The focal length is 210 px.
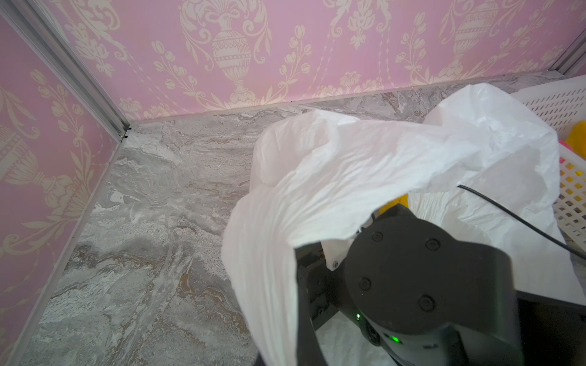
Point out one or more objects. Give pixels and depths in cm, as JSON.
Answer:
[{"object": "screw-studded round black cap", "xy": [412, 269], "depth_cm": 9.5}]

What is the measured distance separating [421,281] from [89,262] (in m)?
0.436

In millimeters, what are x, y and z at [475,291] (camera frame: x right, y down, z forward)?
(72, 41, 80)

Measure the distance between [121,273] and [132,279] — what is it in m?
0.023

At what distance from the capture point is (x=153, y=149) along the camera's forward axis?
17.74 inches

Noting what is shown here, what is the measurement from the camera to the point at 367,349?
23.9 centimetres

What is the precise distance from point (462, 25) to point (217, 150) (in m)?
0.608

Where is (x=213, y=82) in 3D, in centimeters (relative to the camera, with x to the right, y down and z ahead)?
(-18.5, -21.8, 49.3)

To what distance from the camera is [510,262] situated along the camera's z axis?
0.087 m

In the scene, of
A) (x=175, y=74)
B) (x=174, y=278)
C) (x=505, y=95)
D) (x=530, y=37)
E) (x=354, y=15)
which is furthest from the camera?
(x=530, y=37)

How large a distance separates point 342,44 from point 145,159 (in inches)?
19.34

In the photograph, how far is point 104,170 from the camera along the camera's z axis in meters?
0.482

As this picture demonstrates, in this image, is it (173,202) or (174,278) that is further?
(173,202)

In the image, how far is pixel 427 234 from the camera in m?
0.101

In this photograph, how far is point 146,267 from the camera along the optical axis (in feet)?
1.007

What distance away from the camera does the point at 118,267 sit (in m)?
0.309

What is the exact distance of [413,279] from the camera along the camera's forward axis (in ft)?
0.304

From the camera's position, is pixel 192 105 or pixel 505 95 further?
pixel 192 105
